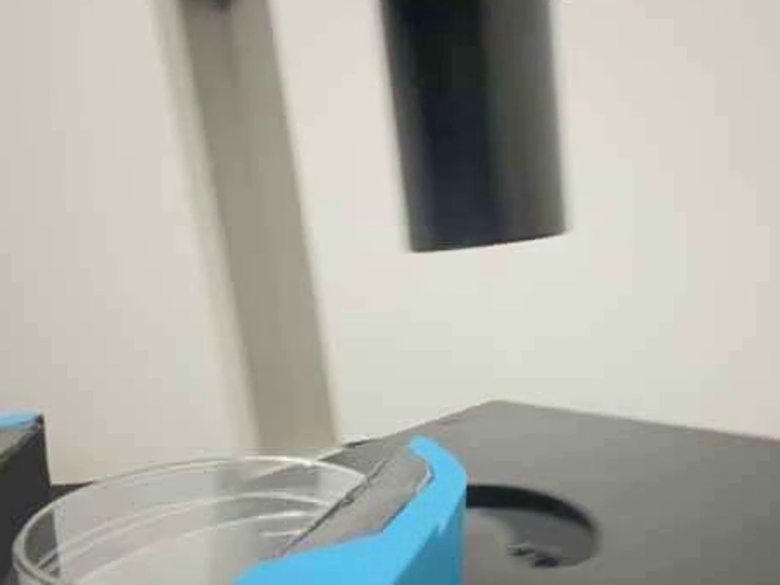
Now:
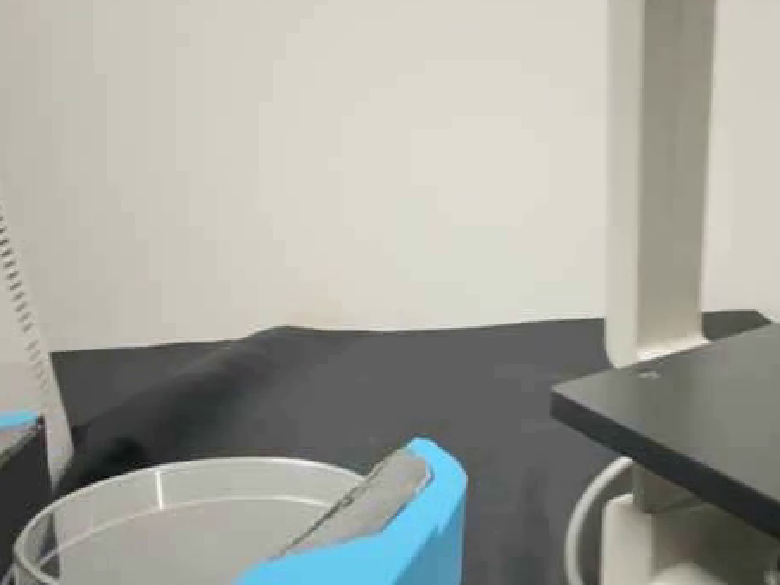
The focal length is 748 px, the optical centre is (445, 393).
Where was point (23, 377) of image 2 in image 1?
out of view
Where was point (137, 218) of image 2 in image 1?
out of view
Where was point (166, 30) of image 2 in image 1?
out of view
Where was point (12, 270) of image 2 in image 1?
out of view
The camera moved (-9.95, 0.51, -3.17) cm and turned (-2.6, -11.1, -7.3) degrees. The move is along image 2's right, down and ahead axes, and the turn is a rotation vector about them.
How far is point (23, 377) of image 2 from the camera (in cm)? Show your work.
Same point in image 1: out of view, so can't triangulate
Depth ≈ 55.0 cm
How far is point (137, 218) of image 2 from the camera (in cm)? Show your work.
Same point in image 1: out of view, so can't triangulate
Depth ≈ 95.0 cm
